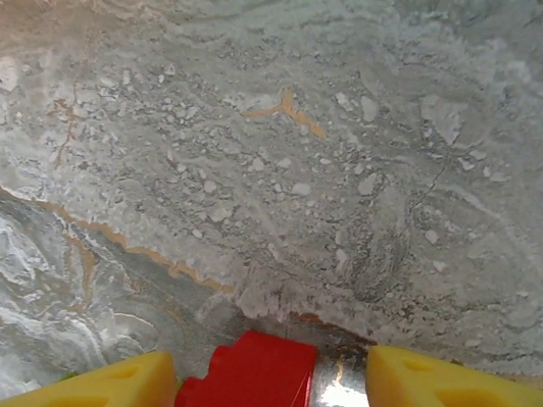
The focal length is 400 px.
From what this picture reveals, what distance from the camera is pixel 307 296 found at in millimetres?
100

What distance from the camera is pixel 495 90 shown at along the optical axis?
83 mm

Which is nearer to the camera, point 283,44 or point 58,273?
point 283,44

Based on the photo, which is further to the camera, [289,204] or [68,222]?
[68,222]

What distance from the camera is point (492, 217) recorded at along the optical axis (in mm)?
85

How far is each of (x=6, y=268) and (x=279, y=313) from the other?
0.096m

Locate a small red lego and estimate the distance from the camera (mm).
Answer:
[249, 391], 83 mm

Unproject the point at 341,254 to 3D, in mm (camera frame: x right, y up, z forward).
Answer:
(17, -12, 96)

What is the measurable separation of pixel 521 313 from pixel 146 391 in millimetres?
79

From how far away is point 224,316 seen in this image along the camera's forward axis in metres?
0.108

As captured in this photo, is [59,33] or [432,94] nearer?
[432,94]

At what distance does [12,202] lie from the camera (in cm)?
12.7

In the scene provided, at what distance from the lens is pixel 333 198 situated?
95 mm

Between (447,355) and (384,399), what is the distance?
22mm

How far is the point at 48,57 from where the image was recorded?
0.116 meters

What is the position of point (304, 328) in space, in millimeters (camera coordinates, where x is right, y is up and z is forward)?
(8, -32, 101)

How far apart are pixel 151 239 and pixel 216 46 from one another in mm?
55

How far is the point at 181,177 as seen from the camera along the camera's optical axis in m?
0.107
